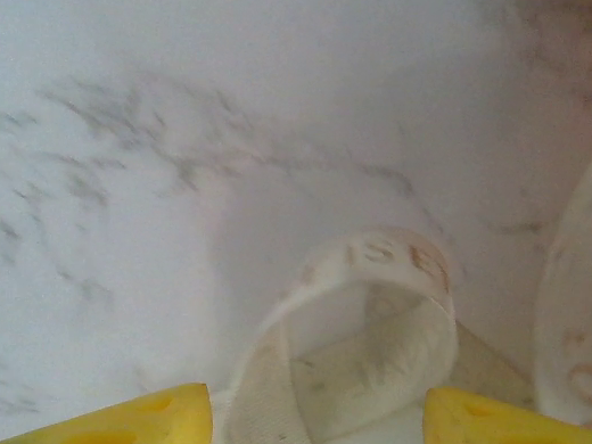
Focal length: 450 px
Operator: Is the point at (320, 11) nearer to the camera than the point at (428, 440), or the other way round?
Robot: The point at (428, 440) sits closer.
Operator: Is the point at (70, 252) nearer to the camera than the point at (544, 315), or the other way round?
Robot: The point at (544, 315) sits closer.
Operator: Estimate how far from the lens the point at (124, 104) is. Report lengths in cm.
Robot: Looks like 15.6cm.
